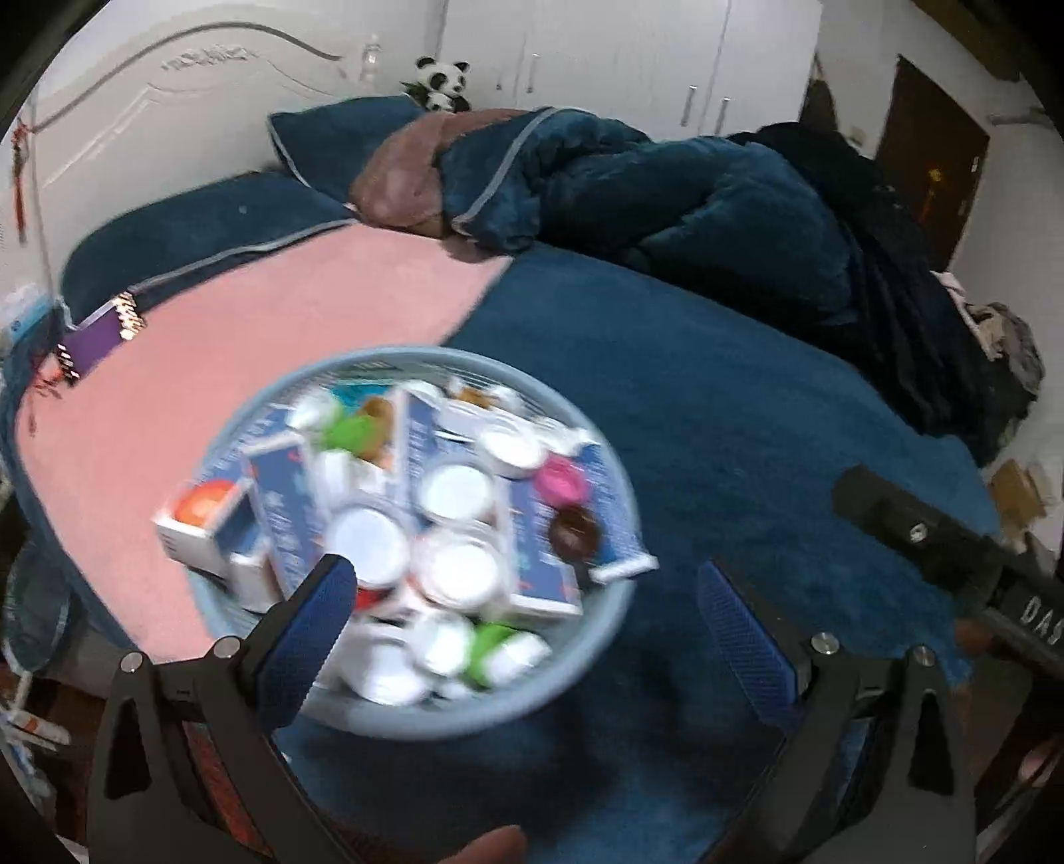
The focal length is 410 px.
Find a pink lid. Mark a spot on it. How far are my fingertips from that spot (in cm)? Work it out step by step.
Where the fingertips would meet: pixel (530, 550), depth: about 13.1 cm
Pink lid: pixel (559, 484), depth: about 21.4 cm
Forward = object depth - fingertip depth = 21.4 - 13.1 = 8.3 cm
Right of the fingertips: about 1.5 cm
Down from the fingertips: about -1.4 cm
Distance = sqrt(forward^2 + right^2 + down^2) = sqrt(8.3^2 + 1.5^2 + (-1.4)^2) = 8.5 cm
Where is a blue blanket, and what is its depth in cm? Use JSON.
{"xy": [733, 424], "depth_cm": 42.1}
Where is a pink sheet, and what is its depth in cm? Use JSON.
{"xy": [397, 277], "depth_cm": 56.0}
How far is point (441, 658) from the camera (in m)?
0.151
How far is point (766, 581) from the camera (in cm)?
27.4
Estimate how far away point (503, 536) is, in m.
0.181
